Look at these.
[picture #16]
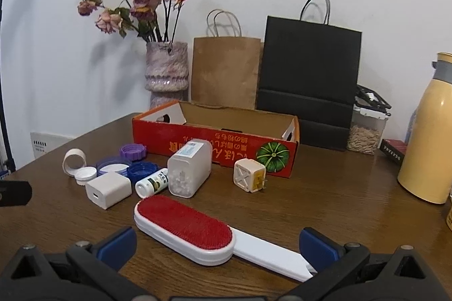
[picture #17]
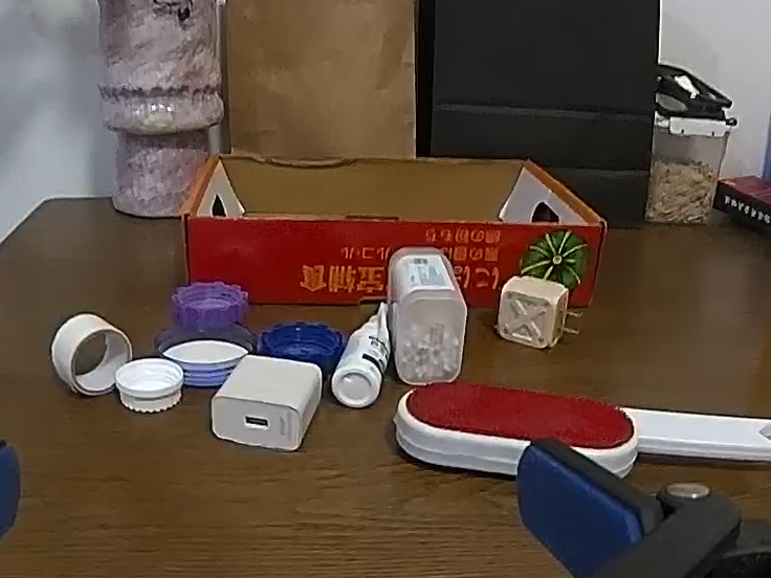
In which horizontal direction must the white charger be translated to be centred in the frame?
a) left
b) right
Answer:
b)
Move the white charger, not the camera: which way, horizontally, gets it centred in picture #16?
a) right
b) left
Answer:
a)
